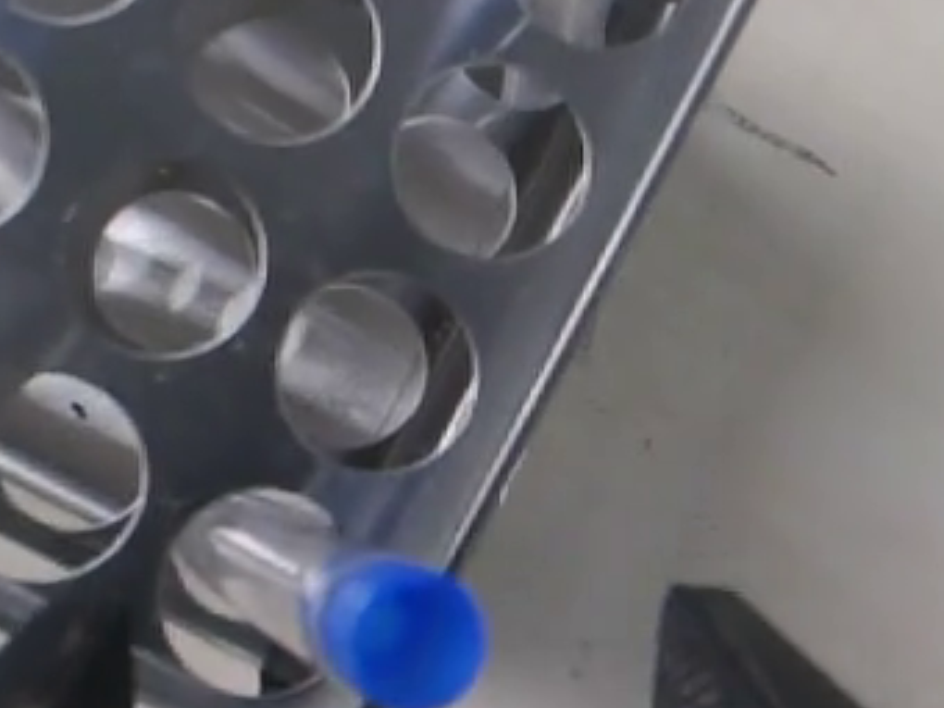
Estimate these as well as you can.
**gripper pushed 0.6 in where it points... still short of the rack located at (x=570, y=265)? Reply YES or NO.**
YES

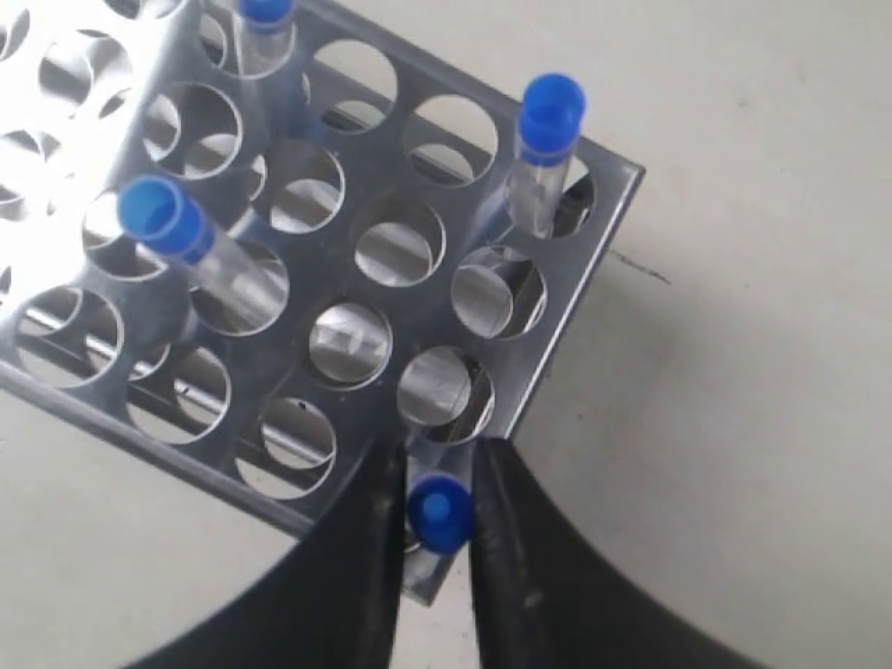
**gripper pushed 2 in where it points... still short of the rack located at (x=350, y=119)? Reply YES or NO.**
YES

